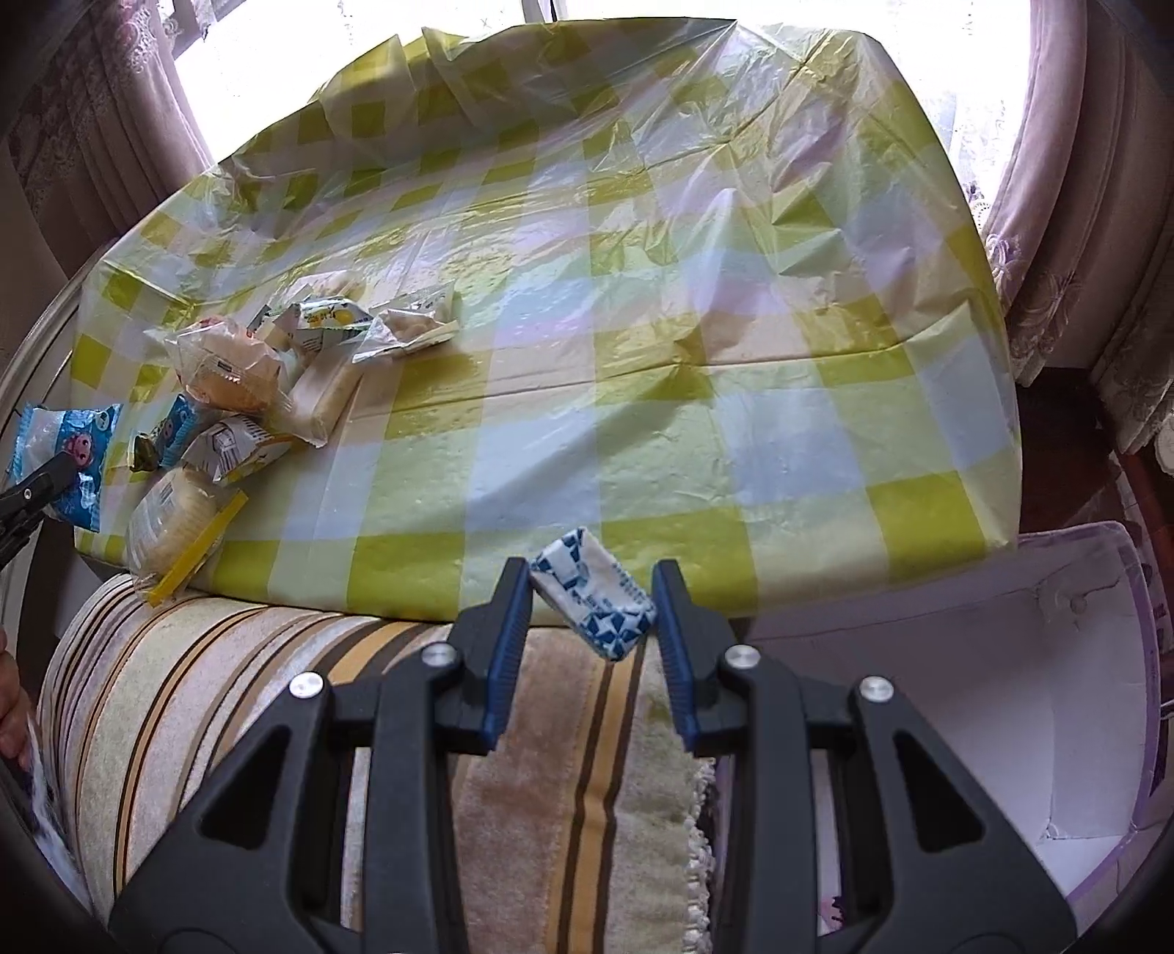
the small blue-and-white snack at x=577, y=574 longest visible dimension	34mm
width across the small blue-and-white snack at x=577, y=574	20mm
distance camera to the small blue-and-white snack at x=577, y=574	114mm
